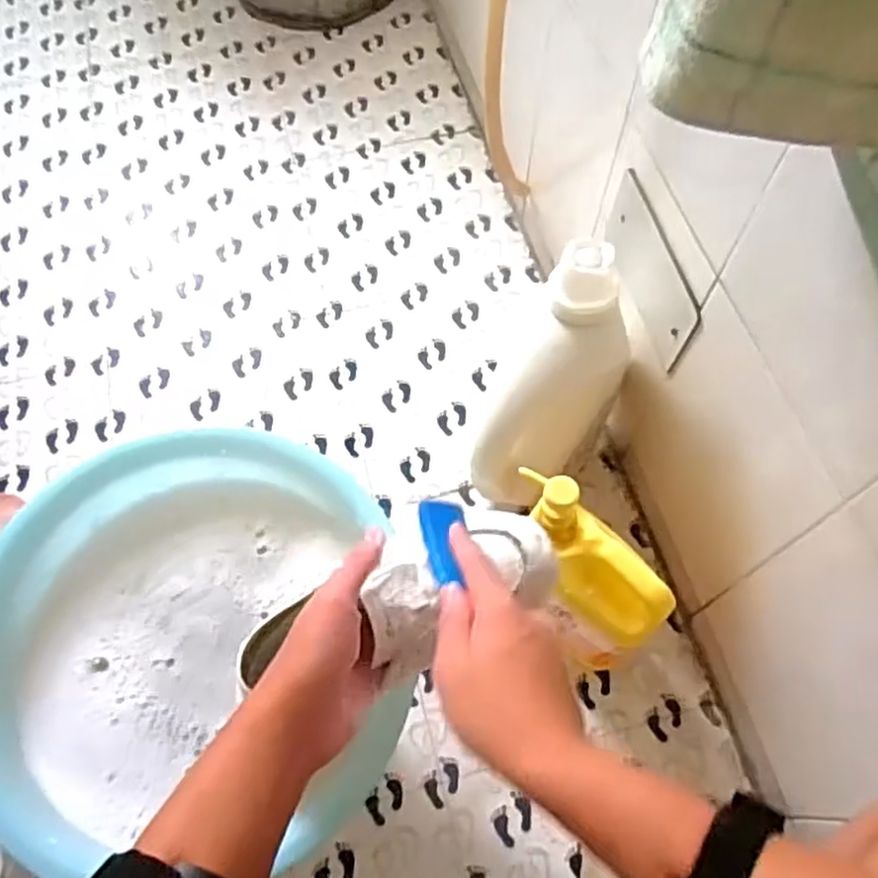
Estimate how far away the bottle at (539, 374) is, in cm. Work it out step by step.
Endpoints: (612, 245), (484, 499)
Actual size ≈ 27.4 cm
Apparent size = sqrt((612 - 484)^2 + (499 - 245)^2) = 284 px
Focal length ≈ 720 px
Depth = focal length * actual size / apparent size = 720 * 27.4 / 284 = 69.5 cm
